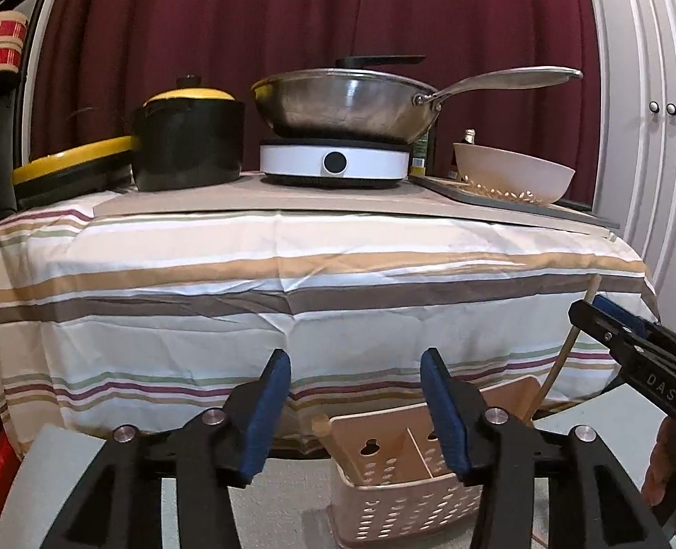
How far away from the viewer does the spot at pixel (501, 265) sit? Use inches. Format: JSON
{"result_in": 13.7}
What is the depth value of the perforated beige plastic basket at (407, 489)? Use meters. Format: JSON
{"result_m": 0.156}
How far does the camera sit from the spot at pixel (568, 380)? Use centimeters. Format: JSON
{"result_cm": 43.6}
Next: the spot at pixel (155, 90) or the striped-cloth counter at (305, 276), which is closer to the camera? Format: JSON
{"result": "striped-cloth counter at (305, 276)"}
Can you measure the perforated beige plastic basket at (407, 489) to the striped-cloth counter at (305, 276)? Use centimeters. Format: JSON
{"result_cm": 23.2}
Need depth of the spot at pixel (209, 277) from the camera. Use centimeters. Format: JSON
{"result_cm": 32.3}
